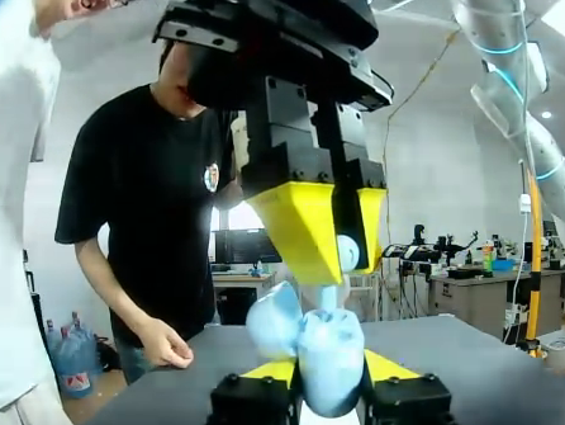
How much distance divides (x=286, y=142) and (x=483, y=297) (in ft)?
5.527

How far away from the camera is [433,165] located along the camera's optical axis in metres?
2.599

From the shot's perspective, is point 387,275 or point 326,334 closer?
point 326,334

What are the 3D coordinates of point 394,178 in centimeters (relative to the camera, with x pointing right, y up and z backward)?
(118.9, 39.6, -268.7)

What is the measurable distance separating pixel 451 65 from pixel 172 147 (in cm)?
281.1

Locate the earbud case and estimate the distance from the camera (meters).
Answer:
(326, 349), 0.085 meters

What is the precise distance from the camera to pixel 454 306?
1.294 meters

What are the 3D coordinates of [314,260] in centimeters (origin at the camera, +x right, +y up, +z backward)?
(1.1, -1.6, -8.8)

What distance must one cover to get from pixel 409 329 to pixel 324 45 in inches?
24.50

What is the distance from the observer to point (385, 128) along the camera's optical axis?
2.780 metres

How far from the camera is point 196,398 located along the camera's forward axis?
0.290 m

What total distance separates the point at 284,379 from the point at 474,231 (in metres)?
3.123

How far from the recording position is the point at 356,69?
112 mm

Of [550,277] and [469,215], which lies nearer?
[550,277]

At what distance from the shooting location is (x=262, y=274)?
219.5 centimetres

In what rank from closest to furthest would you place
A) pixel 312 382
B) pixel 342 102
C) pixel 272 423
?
pixel 272 423, pixel 312 382, pixel 342 102

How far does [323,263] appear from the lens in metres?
0.086

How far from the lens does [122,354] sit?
0.586 m
